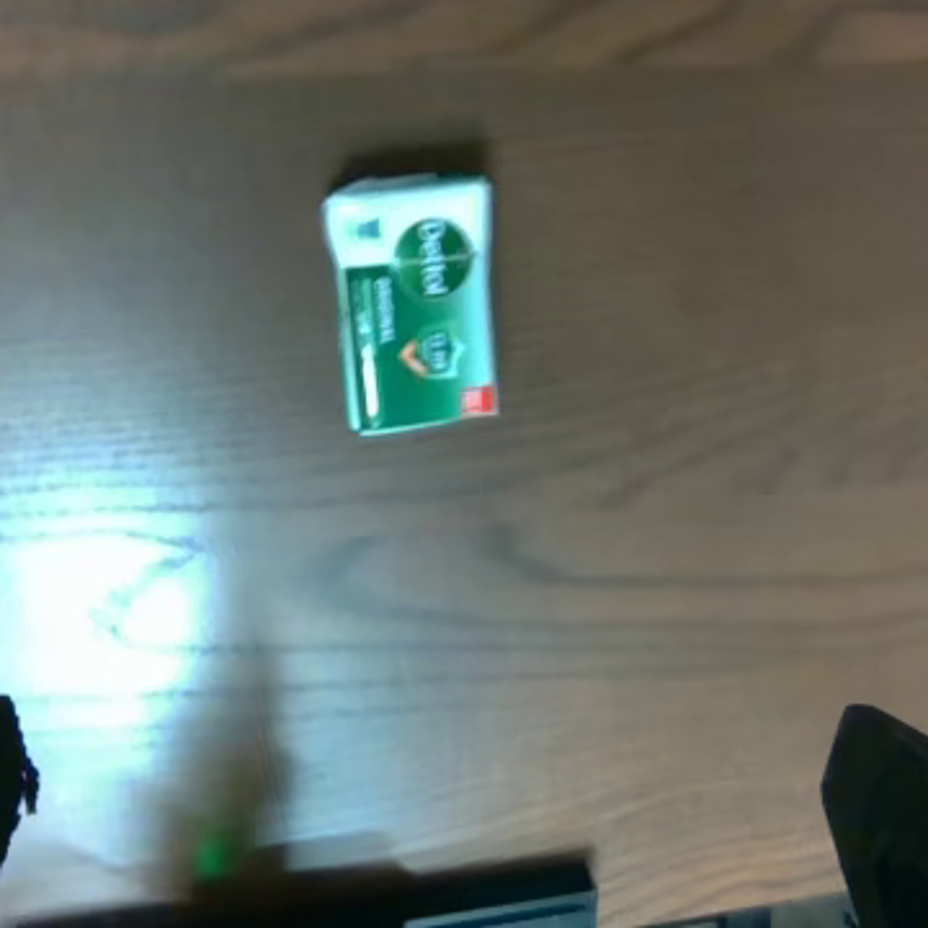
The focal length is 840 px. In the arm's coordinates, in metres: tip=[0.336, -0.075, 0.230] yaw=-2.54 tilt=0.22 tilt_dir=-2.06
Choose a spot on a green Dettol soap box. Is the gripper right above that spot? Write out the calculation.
Green Dettol soap box: pixel (406, 222)
Where the gripper would land: (294, 347)
Error right in the image ≈ 0.038 m
Error up in the image ≈ 0.048 m
Image right, in the arm's axes = (cos(yaw), sin(yaw)) = (cos(-2.54), sin(-2.54)) = (-0.824, -0.566)
Image up, in the arm's axes = (-sin(yaw), cos(yaw)) = (0.566, -0.824)
Move = error right · image right + error up · image up = 0.038 · (-0.824, -0.566) + 0.048 · (0.566, -0.824) = (-0.004, -0.061) m
New position = tip + move = (0.336, -0.075) + (-0.004, -0.061) = (0.332, -0.136) m
Length of the move = √((-0.004)² + (-0.061)²) = 0.061 m
Lined up (within 0.02 m)? 0.061 ≥ 0.02, so no
